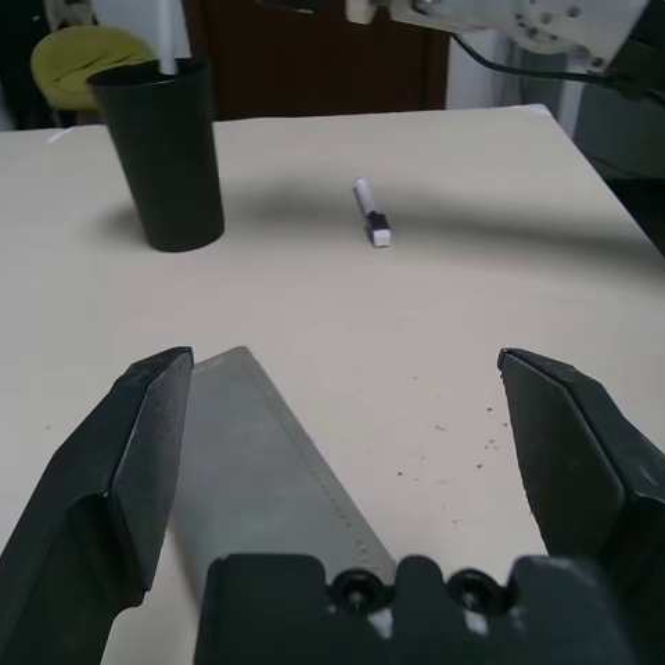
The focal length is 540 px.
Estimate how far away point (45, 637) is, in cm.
6.5
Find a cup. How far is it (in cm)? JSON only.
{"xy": [162, 160], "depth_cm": 36.1}
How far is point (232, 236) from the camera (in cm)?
42.1
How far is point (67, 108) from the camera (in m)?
1.867
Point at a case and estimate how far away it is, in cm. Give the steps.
Pixel: (265, 464)
Edges: (178, 550), (321, 454)
Size in pixels = sqrt((321 - 178)^2 + (550 - 454)^2) = 172 px
True size: about 6.0 cm
Depth = focal length * true size / size in pixels = 540 * 6.0 / 172 = 18.8 cm
